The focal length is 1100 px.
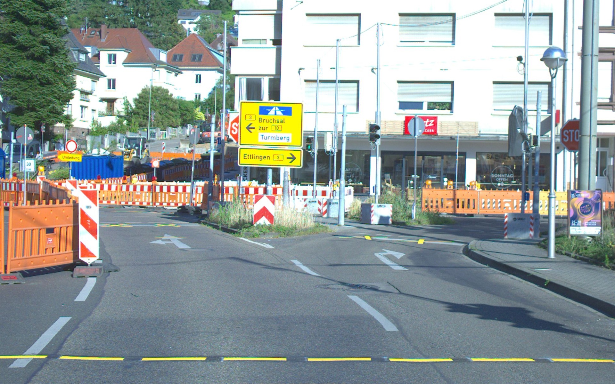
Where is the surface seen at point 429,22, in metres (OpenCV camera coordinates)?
(5.51, -7.35, 48.86)

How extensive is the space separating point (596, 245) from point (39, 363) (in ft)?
43.9

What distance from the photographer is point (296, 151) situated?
1147 inches

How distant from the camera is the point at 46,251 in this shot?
15841mm

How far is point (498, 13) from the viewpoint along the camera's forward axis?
48.1 metres

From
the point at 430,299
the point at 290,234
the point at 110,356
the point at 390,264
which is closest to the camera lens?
the point at 110,356

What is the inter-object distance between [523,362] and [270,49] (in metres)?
42.3

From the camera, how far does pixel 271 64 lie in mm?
50652

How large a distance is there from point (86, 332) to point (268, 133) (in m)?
18.9

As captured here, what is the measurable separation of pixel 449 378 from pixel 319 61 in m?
41.9

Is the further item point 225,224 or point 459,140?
point 459,140

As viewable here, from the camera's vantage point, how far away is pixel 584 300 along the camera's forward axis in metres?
13.9

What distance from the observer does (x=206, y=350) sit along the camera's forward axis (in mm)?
9408

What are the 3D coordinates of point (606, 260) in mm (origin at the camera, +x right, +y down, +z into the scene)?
(5017, 1201, 18284)

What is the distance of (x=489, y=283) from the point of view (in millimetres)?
16011

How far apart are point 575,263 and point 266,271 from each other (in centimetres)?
528

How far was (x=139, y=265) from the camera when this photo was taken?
18283mm

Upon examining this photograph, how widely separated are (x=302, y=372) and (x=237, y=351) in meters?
1.15

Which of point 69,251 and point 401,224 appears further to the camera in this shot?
point 401,224

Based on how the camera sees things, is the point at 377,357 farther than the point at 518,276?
No

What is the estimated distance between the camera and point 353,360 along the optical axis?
9.14 metres

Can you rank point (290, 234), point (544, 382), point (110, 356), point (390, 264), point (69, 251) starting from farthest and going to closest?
point (290, 234)
point (390, 264)
point (69, 251)
point (110, 356)
point (544, 382)

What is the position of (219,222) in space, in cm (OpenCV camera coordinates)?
(-244, 97, 3116)
